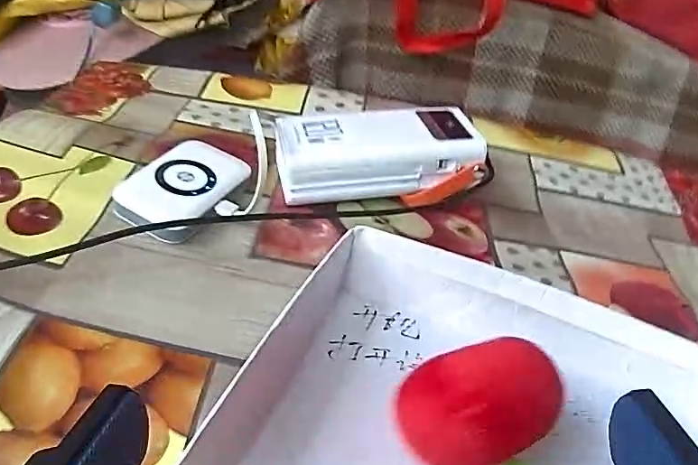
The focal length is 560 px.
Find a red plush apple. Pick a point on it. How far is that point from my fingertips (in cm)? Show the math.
Where the fingertips would meet: at (376, 387), depth: about 13.1 cm
Red plush apple: at (477, 403), depth: about 19.1 cm
Forward = object depth - fingertip depth = 19.1 - 13.1 = 6.0 cm
Right of the fingertips: about 3.6 cm
Down from the fingertips: about 2.2 cm
Distance = sqrt(forward^2 + right^2 + down^2) = sqrt(6.0^2 + 3.6^2 + 2.2^2) = 7.3 cm
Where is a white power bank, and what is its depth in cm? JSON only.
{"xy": [377, 154], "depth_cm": 38.1}
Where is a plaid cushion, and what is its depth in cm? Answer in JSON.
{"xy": [567, 78], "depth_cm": 65.9}
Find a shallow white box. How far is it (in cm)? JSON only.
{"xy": [525, 297], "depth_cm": 29.3}
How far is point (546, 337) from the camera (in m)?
0.296
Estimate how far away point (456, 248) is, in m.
0.384
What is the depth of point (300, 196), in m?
0.376
